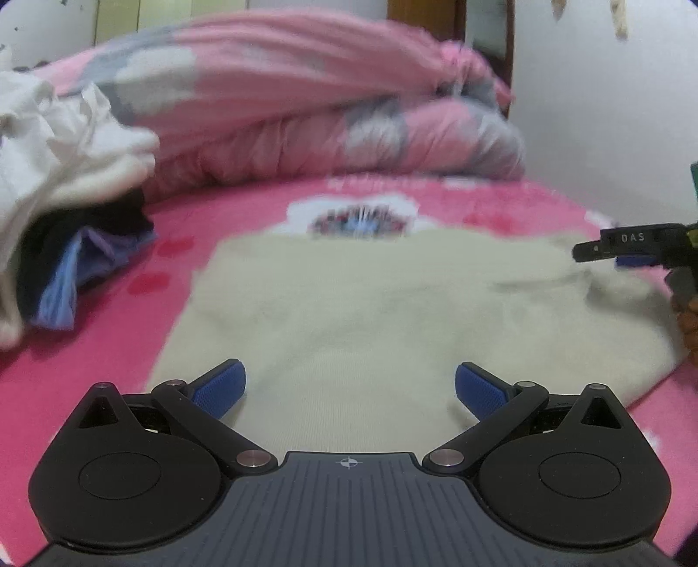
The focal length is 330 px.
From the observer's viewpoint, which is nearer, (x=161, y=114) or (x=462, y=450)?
(x=462, y=450)

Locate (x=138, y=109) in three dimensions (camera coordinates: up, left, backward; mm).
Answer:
(246, 293, -332)

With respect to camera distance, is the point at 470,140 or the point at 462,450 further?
the point at 470,140

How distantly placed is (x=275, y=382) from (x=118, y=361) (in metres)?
0.123

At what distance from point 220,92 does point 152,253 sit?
0.839 ft

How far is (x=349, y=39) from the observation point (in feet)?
1.443

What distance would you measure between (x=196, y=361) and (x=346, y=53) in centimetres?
53.5

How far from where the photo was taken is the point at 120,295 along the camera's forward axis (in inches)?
9.69

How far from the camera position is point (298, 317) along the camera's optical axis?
183 mm

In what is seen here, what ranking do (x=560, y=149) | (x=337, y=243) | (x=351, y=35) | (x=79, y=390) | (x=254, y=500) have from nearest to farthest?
(x=254, y=500) < (x=79, y=390) < (x=337, y=243) < (x=351, y=35) < (x=560, y=149)

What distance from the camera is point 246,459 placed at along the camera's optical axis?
0.060m

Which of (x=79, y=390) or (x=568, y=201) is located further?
(x=568, y=201)

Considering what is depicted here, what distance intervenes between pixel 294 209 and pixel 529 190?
58.5cm

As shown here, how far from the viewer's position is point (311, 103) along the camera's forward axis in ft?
1.637

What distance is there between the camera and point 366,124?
562 millimetres

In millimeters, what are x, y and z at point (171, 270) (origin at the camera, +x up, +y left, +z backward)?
(17, 179, -293)

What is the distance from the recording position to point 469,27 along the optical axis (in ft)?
6.575

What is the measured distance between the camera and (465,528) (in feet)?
0.135

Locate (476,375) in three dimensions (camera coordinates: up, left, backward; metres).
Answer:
(-0.034, -0.048, -0.115)

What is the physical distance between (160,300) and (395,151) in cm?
51.4

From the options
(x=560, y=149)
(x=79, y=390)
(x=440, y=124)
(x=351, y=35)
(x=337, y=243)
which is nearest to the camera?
(x=79, y=390)

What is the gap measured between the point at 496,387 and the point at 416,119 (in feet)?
2.072

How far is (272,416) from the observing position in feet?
0.421
